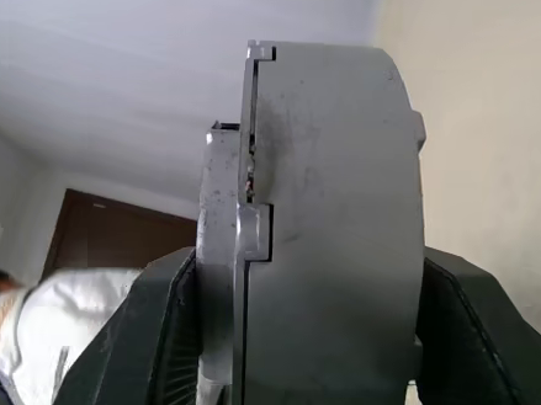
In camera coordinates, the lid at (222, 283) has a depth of eighty-five millimetres.
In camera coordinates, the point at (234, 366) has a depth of seventy-seven millimetres.
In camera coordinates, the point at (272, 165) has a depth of eighty-one millimetres.
